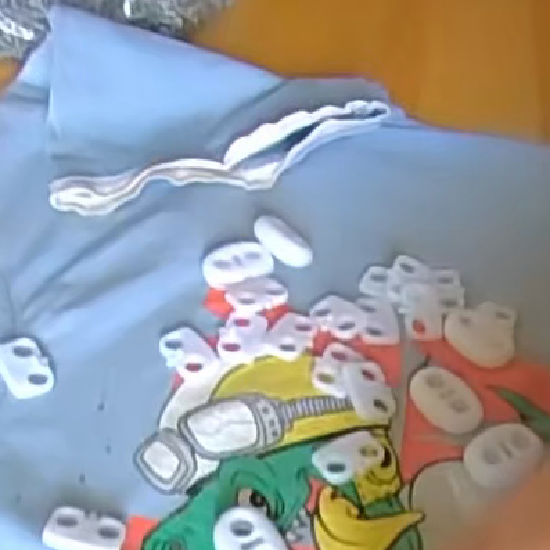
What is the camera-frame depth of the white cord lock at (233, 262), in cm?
27.6
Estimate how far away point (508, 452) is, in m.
0.235
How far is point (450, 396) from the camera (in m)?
0.246
